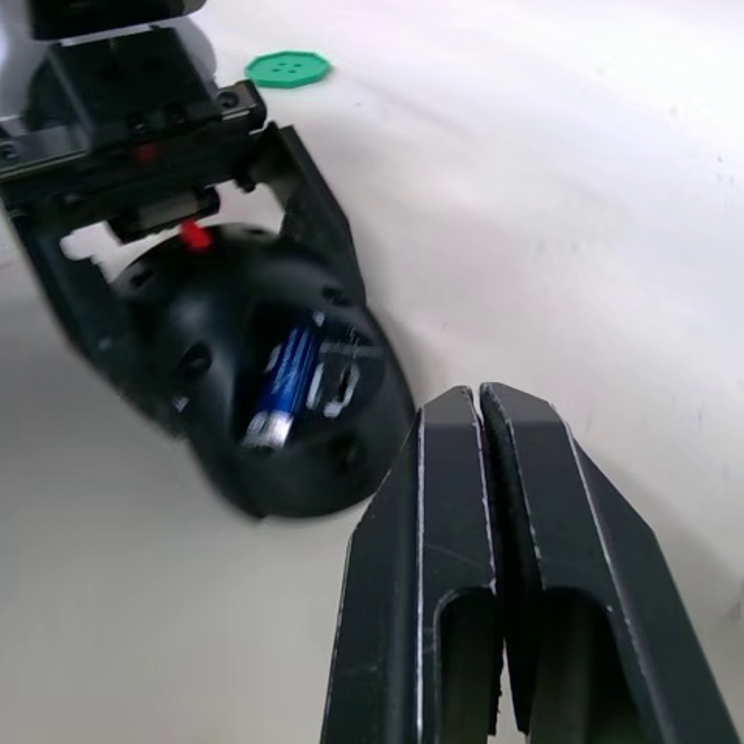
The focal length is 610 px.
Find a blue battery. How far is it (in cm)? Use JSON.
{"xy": [288, 372], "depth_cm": 15.2}
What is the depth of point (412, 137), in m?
0.293
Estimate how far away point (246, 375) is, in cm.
15.0
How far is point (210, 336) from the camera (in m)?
0.155
